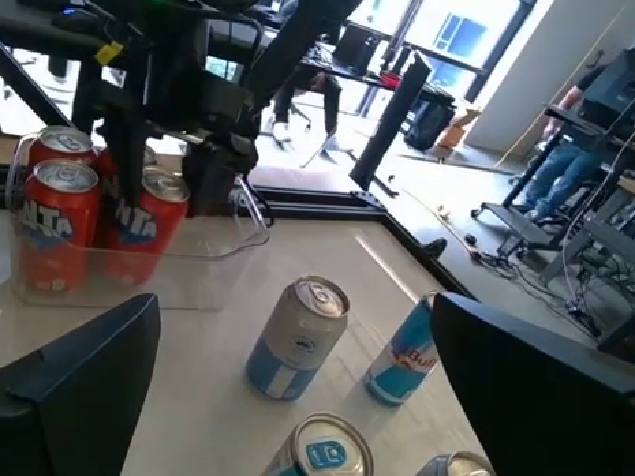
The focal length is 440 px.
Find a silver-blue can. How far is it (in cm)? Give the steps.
Pixel: (407, 359)
Endpoints: (393, 337), (433, 367)
Size in the image = √((433 - 393)² + (367 - 337)²) = 50 px
Actual size ≈ 4.9 cm
Distance = focal length · actual size / size in the image = 440 · 4.9 / 50 = 43.1 cm
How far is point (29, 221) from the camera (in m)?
0.39
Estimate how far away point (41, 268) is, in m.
0.42
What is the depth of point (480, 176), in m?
4.98
